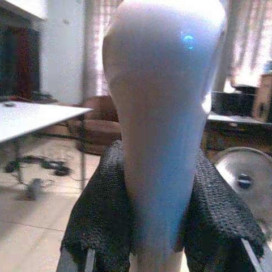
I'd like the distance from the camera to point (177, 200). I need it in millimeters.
around 59 millimeters
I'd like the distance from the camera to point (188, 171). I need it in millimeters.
around 57 millimeters
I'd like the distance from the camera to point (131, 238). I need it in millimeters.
around 65 millimeters
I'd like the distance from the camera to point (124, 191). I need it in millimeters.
around 66 millimeters
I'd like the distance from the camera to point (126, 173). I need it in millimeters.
around 66 millimeters
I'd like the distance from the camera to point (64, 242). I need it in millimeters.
around 62 millimeters
